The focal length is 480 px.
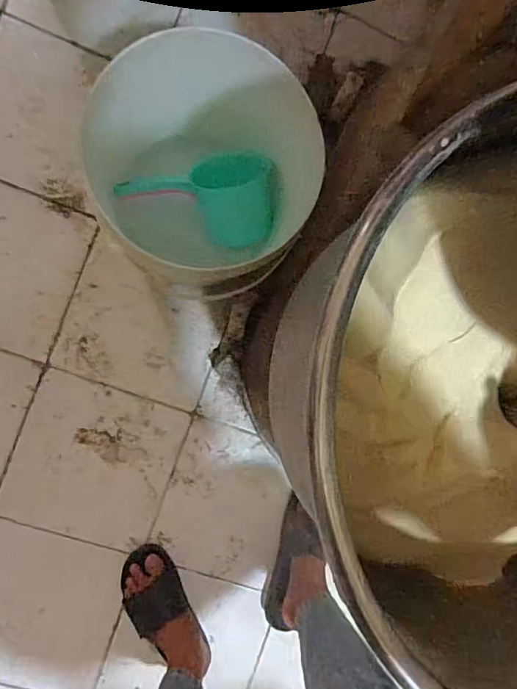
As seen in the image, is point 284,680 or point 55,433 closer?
point 55,433

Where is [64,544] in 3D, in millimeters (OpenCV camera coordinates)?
(-379, 391, 943)

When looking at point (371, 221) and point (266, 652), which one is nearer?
point (371, 221)

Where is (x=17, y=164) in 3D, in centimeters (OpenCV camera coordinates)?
(-43.2, -32.3, 86.8)

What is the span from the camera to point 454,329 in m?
0.447

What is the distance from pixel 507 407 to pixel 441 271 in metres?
0.182

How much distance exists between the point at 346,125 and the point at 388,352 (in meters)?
0.663

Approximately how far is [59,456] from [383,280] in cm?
73.2

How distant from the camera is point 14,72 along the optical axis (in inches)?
33.30

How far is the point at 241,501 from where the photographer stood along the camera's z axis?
986 millimetres

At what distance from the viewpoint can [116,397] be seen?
3.020 feet

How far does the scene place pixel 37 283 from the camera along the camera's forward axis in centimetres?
89.2

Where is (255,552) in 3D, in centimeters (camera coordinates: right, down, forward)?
(-0.5, 43.0, 100.0)

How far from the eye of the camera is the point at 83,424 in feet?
2.998

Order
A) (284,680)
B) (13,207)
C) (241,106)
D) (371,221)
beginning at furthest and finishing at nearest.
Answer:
1. (284,680)
2. (13,207)
3. (241,106)
4. (371,221)

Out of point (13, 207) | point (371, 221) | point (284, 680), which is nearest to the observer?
point (371, 221)

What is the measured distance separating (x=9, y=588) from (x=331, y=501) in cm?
89.0

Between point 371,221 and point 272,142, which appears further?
point 272,142

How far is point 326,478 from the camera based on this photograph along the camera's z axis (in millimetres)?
314

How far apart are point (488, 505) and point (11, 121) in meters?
0.950

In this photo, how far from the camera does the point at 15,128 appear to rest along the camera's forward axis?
2.819 ft

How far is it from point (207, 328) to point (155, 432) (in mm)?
227

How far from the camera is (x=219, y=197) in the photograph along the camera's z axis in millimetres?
824
